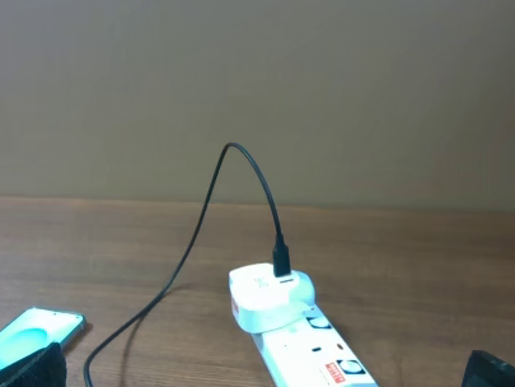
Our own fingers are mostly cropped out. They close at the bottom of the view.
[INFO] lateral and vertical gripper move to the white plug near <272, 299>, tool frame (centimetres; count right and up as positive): (1, -13)
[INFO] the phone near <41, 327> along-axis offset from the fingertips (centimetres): 23
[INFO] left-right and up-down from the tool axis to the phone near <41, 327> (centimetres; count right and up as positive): (-21, -18)
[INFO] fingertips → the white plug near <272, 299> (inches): 10
